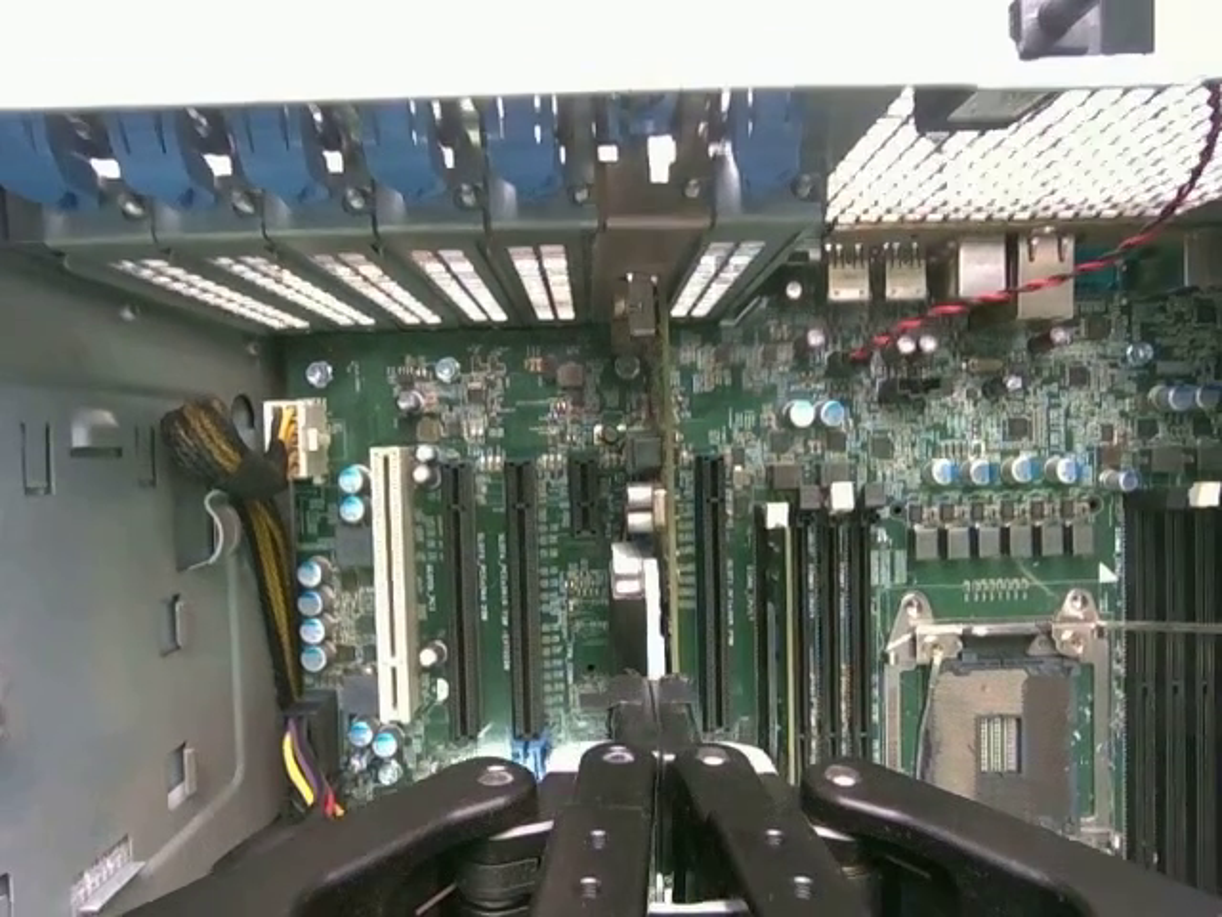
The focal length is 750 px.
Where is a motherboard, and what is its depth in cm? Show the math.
Location: (871, 549)
Endpoints: (298, 548), (1131, 548)
Span in the image = 1131 - 298 = 833 px
True span ≈ 27.7 cm
Depth = focal length · true span / span in the image = 750 · 27.7 / 833 = 24.9 cm
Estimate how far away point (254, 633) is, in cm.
23.1
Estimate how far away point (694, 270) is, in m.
0.176
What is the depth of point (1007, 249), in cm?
22.2
